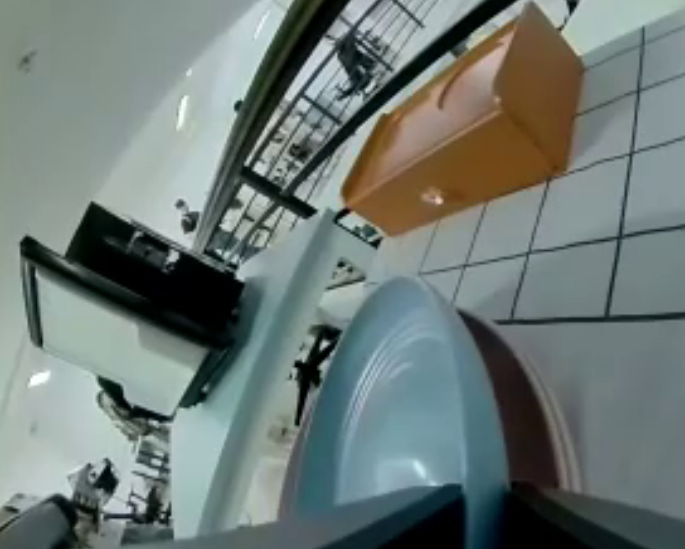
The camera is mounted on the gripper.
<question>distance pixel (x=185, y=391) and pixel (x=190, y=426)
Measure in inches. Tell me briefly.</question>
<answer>From pixel (x=185, y=391) to pixel (x=190, y=426) it is 11.3 inches.</answer>
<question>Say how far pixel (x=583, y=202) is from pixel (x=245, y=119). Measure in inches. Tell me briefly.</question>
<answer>The straight-line distance between pixel (x=583, y=202) and pixel (x=245, y=119) is 37.7 inches.</answer>
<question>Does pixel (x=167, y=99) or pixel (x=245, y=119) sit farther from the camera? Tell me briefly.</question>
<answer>Looking at pixel (x=167, y=99) and pixel (x=245, y=119), the one further back is pixel (x=167, y=99).</answer>
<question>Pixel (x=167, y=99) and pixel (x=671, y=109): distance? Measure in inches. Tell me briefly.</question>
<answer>The estimated distance from pixel (x=671, y=109) to pixel (x=167, y=99) is 195.6 inches.</answer>
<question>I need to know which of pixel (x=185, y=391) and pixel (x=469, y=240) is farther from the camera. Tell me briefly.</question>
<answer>Between pixel (x=185, y=391) and pixel (x=469, y=240), the greater distance from the camera belongs to pixel (x=185, y=391).</answer>
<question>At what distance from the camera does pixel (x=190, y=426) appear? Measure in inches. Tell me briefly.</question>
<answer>From the lens, pixel (x=190, y=426) is about 44.0 inches away.</answer>
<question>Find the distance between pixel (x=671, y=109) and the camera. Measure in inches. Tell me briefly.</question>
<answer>Pixel (x=671, y=109) lies at roughly 6.8 inches from the camera.</answer>
